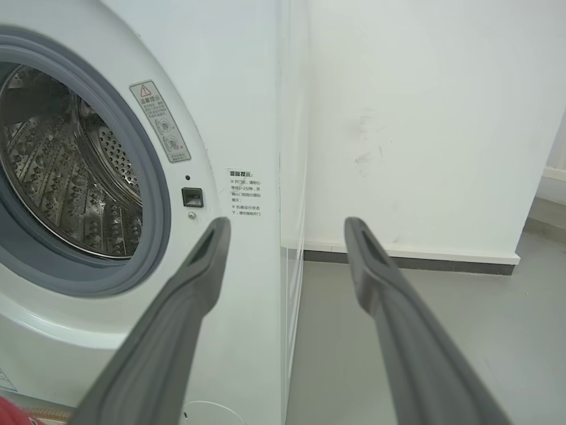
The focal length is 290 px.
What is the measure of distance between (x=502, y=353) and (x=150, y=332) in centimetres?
89.1

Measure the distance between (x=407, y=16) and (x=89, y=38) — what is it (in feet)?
2.403

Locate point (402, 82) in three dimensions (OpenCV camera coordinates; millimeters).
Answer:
(318, -346, 763)

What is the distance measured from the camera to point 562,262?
0.993 meters

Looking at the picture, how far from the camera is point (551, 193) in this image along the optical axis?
4.227 feet

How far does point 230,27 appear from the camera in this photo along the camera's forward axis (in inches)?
8.91

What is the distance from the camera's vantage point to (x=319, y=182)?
91.3cm

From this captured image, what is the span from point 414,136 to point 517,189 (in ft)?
1.123

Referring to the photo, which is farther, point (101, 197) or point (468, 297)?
point (468, 297)

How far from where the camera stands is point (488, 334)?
0.738 meters

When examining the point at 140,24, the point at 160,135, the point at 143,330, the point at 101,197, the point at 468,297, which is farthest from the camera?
the point at 468,297

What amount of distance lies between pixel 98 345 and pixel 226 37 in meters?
0.464

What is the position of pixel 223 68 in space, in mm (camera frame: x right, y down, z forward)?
(-49, -120, 240)

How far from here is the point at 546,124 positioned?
2.454ft

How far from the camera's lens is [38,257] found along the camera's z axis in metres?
0.437

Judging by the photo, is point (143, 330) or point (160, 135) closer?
point (143, 330)

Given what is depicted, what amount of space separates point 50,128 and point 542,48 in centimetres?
117.6

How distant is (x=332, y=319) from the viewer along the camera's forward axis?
0.789 meters

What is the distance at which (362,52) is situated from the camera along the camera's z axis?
75.0cm

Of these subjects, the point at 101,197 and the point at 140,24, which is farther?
the point at 101,197

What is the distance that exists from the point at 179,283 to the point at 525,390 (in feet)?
2.754

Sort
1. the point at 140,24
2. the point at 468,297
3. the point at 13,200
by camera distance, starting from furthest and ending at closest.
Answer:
the point at 468,297, the point at 13,200, the point at 140,24

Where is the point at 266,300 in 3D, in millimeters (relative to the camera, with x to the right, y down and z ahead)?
(-19, 103, 344)
